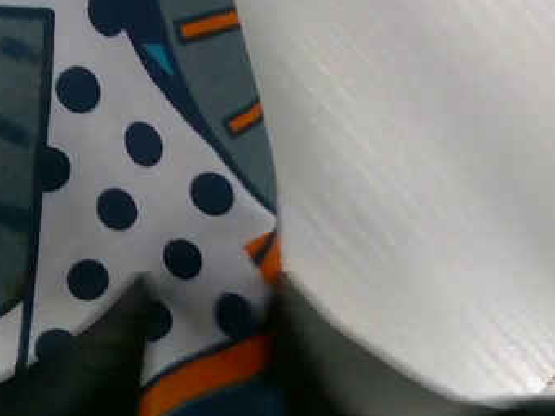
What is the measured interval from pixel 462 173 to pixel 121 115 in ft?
0.283

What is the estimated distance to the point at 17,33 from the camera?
135 mm

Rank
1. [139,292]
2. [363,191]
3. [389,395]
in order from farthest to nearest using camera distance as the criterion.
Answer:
[363,191] → [139,292] → [389,395]

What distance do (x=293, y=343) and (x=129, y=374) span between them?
26 millimetres

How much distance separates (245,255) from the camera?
0.153 m

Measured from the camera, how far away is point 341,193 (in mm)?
160

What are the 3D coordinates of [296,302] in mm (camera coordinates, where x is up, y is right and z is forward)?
(-18, 3, 123)

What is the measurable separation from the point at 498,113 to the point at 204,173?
0.076 metres

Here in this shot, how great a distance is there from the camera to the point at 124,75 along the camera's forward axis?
141 millimetres

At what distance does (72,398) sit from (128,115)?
0.080 metres

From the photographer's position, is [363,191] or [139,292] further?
[363,191]

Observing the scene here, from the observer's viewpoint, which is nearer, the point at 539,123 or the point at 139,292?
the point at 139,292

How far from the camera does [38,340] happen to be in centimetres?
15.0

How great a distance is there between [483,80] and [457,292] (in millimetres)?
55

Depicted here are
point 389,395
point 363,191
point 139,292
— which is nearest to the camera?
point 389,395

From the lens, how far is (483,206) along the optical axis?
0.170 metres

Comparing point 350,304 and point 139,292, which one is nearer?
point 139,292

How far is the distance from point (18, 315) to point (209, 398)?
0.166ft

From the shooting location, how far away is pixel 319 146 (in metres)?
0.156

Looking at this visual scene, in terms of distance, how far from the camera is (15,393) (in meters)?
0.078

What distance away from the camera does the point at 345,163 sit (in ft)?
0.521

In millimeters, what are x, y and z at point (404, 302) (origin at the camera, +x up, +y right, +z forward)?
(-25, 32, 169)

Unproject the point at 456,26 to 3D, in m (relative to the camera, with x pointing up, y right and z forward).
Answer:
(0.044, 0.043, 0.160)
